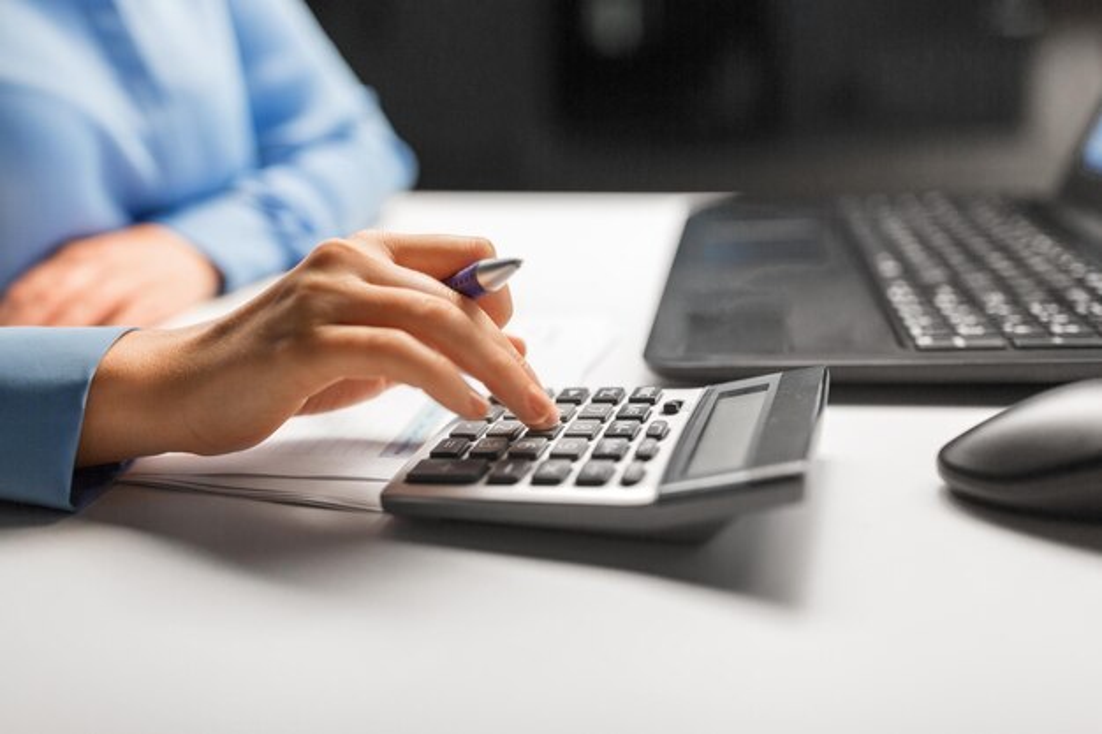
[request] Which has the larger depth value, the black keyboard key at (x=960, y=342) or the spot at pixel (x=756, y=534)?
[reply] the black keyboard key at (x=960, y=342)
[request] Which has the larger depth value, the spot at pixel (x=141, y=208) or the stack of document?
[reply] the spot at pixel (x=141, y=208)
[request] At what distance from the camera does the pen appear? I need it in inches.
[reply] 25.1 inches
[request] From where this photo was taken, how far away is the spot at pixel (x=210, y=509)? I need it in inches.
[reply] 24.4 inches
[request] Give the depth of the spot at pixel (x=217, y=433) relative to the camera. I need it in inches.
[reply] 24.7 inches
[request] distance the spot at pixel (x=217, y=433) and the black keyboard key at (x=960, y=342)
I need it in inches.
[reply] 11.8 inches
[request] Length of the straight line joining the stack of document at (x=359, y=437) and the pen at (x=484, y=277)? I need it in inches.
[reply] 3.4 inches
